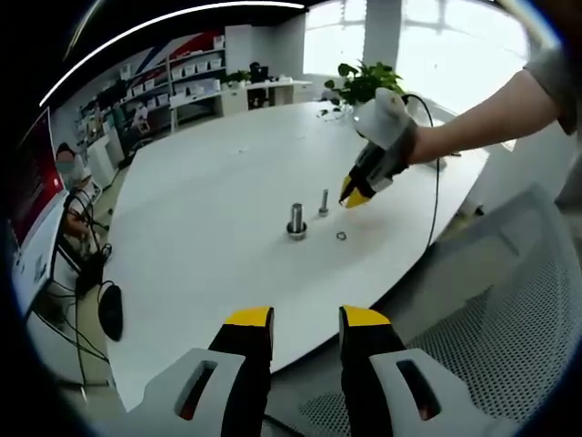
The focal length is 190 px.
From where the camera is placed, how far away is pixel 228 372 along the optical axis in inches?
1.87

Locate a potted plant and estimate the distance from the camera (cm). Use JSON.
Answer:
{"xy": [362, 84], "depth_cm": 73.9}

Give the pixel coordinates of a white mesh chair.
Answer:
(509, 318)

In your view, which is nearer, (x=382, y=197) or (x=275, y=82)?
(x=382, y=197)

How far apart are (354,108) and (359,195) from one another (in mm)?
845

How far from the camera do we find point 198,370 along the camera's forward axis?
1.83 inches

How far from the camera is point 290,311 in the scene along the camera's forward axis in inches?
10.04

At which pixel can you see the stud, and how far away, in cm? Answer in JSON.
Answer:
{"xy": [296, 221], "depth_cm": 32.1}

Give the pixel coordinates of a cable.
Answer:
(437, 182)

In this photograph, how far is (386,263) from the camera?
31.2 cm

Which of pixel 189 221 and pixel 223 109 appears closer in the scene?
pixel 189 221

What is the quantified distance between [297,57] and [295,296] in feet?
16.396

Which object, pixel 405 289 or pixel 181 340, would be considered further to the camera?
pixel 405 289

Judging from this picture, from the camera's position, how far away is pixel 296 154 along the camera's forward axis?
58.4 centimetres

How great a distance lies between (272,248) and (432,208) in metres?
0.410

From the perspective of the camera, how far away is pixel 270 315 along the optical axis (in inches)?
3.67

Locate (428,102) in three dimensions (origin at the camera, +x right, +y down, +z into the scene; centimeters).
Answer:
(174.6, -165.0, 185.6)

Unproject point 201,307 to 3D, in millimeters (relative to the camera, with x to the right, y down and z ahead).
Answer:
(-156, 132, 248)

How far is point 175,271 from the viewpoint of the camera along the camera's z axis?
0.937 ft

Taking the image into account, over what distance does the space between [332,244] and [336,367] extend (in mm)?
209

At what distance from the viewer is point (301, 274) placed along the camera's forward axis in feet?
0.980
